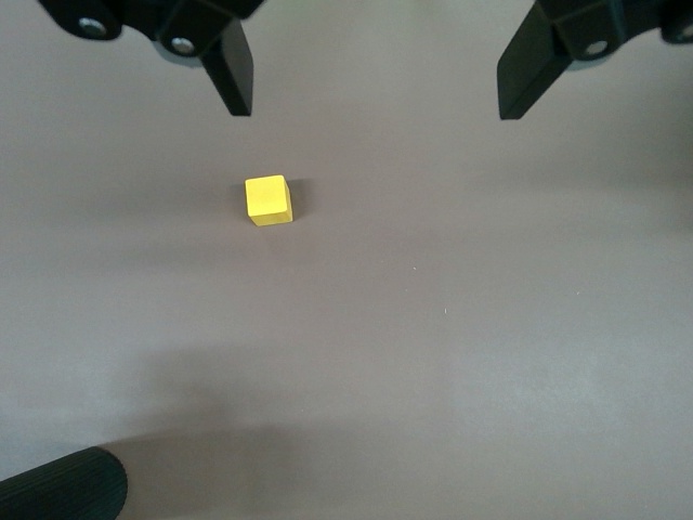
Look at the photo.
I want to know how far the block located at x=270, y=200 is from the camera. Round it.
52 centimetres.

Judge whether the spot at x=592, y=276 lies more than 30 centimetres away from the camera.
Yes.

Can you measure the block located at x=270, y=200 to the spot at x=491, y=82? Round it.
37 centimetres.

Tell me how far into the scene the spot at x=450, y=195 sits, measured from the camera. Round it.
57 centimetres.

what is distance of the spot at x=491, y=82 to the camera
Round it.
61 centimetres.

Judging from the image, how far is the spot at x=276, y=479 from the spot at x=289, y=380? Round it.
12 centimetres.

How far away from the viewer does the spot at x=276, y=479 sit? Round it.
50 centimetres.

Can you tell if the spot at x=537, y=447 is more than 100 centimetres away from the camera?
No.

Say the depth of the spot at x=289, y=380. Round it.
52 centimetres.

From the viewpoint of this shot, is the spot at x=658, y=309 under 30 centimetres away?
No.

